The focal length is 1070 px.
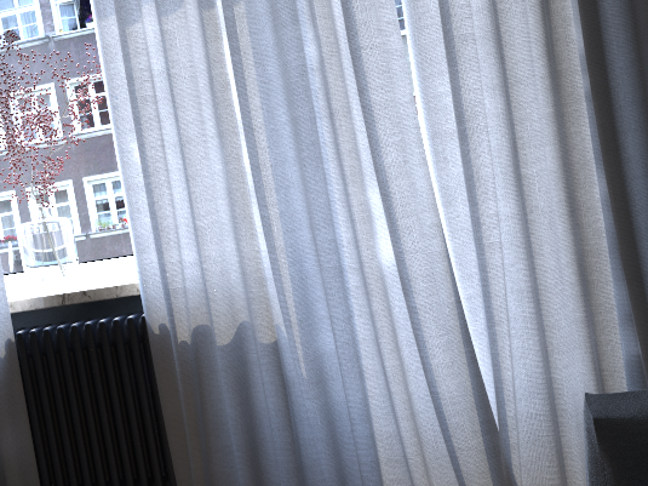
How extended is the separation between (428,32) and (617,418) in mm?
1431

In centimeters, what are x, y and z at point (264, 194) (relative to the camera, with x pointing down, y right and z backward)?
(-14, -17, -302)

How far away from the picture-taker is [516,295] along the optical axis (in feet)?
9.83

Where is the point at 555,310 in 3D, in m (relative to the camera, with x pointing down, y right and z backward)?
(0.18, 0.62, -2.94)

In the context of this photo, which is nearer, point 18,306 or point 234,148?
point 234,148

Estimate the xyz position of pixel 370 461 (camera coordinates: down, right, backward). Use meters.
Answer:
(0.61, 0.13, -3.01)

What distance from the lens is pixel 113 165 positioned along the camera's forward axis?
3.55 metres

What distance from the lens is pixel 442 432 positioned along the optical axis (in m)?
2.97

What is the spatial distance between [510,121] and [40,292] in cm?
155

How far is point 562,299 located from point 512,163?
393 mm

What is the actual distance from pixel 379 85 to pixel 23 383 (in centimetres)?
145

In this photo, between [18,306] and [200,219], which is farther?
[18,306]

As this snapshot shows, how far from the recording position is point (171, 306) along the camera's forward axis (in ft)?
10.2

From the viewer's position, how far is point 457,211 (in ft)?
9.81

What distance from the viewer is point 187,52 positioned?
3051mm

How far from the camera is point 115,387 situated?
10.6 feet

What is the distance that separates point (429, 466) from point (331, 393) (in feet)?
1.12

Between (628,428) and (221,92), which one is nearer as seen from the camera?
(628,428)

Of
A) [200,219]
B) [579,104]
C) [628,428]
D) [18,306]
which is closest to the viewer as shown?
[628,428]

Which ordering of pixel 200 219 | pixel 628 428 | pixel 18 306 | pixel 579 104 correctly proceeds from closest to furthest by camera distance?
pixel 628 428, pixel 579 104, pixel 200 219, pixel 18 306

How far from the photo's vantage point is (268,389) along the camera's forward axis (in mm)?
3069

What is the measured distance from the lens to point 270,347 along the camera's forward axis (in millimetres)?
3054

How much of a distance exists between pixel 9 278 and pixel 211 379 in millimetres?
922
